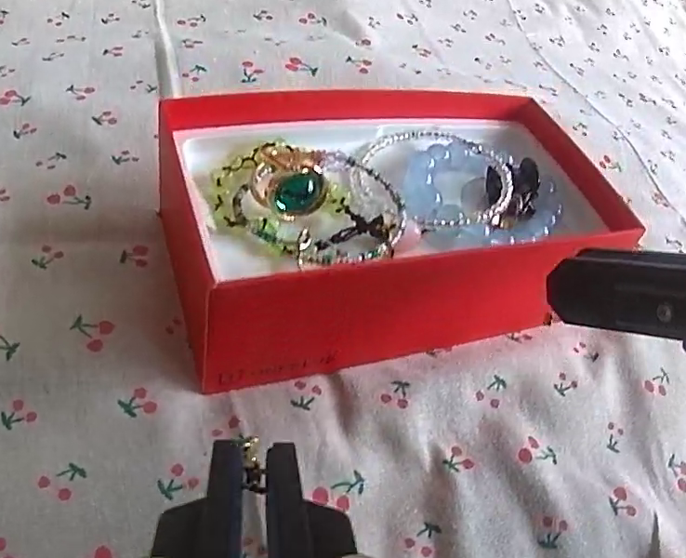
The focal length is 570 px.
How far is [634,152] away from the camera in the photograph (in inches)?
13.89

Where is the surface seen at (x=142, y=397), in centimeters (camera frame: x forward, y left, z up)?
(17.2, 6.4, -3.8)

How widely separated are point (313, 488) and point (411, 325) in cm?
6.4

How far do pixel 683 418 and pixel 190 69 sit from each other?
301mm

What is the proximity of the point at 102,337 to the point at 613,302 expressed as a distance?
6.28 inches

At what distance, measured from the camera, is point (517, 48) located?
42.1 centimetres

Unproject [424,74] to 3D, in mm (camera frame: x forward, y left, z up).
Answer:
(329, -52, 123)

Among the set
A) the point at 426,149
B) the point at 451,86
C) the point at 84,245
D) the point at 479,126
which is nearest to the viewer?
the point at 84,245

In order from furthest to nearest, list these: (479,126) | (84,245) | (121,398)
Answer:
(479,126), (84,245), (121,398)

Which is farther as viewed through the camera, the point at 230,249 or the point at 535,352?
the point at 535,352

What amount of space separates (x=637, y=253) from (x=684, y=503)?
0.408ft

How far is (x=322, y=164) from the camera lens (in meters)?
0.212

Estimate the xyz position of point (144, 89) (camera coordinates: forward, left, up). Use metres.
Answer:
(0.273, 0.100, 0.100)

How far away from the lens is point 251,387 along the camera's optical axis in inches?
7.48

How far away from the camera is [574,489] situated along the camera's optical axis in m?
0.191

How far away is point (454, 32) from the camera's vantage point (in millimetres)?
404

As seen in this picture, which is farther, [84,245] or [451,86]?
[451,86]

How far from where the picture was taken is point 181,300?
200 mm

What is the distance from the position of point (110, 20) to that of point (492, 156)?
0.835 ft

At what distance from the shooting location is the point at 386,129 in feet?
0.779

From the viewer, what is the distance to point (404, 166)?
224 millimetres

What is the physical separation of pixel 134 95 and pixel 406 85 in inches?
5.96
